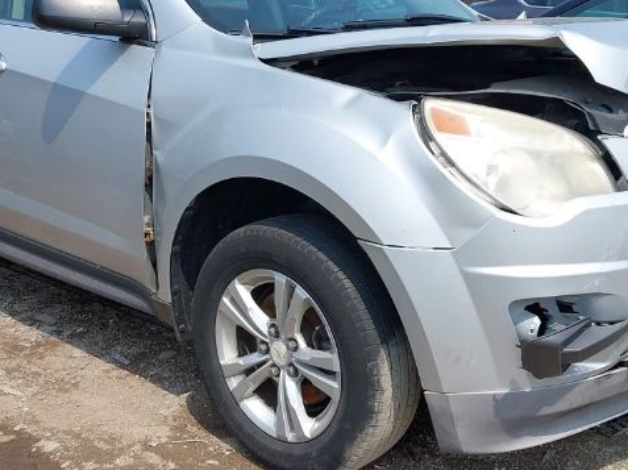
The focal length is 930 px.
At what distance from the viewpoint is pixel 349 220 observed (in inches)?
102

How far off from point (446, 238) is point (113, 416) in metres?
1.63

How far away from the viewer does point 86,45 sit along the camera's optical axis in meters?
3.47

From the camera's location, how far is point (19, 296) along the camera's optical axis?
4734mm

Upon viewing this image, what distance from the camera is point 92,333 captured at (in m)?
4.24

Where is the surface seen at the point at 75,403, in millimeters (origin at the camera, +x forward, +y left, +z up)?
(3582, 909, -642)

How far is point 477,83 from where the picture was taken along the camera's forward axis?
3084mm

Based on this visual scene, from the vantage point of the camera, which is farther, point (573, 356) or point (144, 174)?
point (144, 174)

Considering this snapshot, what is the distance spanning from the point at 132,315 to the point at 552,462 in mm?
2140

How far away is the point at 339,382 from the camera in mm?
2746

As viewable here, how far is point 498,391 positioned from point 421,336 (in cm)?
25

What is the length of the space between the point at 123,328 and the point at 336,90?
6.65ft

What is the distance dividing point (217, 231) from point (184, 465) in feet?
2.61

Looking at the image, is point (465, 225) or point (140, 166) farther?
point (140, 166)

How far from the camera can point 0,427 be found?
3405 millimetres

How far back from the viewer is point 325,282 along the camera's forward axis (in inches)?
105

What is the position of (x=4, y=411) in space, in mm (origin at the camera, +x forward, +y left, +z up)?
(3523, 1160, -661)

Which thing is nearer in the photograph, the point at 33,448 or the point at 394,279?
the point at 394,279

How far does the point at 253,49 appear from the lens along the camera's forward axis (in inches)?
118

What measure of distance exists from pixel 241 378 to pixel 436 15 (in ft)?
5.68

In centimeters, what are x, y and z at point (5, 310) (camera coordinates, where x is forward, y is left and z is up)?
(456, 150, -36)
